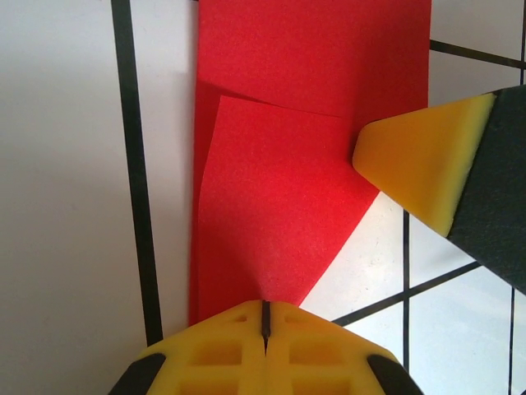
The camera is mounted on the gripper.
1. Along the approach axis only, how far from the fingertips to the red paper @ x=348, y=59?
4.6 centimetres ahead.
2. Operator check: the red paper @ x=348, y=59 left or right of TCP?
Should be right.
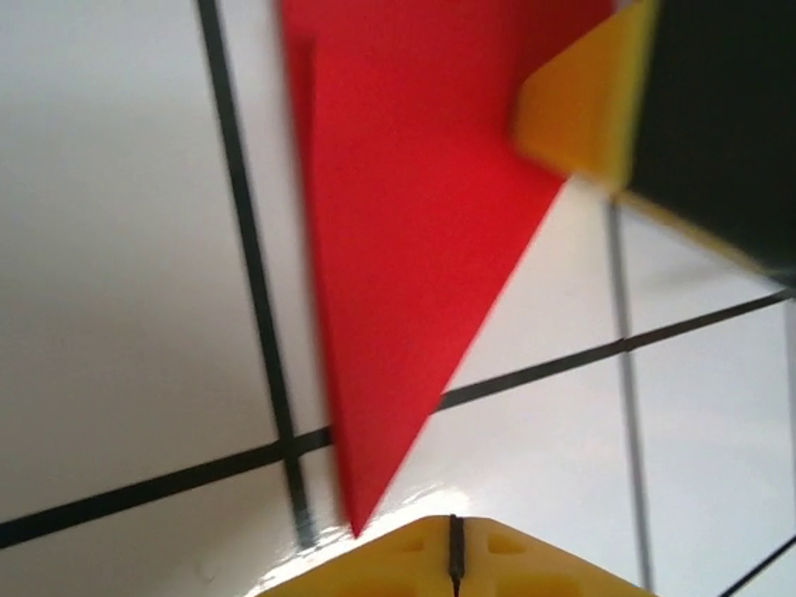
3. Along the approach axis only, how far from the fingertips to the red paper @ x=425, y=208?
5.3 centimetres ahead.
